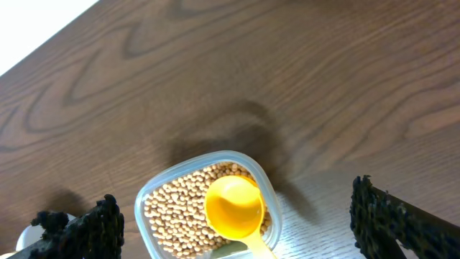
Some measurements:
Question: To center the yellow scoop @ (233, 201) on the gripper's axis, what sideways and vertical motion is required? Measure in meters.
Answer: The in-plane displacement from the gripper axis to the yellow scoop @ (233, 201) amounts to 0.006 m to the right and 0.108 m down.

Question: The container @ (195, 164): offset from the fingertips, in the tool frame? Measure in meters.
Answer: The hand-frame displacement from the fingertips to the container @ (195, 164) is 0.035 m to the left, 0.068 m down and 0.140 m forward.

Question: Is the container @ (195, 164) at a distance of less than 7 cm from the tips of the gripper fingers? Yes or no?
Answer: No

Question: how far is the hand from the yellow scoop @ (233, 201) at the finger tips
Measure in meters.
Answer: The gap between the jaw tips and the yellow scoop @ (233, 201) is about 0.168 m.

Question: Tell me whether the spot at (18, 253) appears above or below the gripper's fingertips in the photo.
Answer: In the photo, the spot at (18, 253) is below the gripper's fingertips.

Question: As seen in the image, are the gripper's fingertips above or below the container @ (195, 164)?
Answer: In the image, the gripper's fingertips are below the container @ (195, 164).

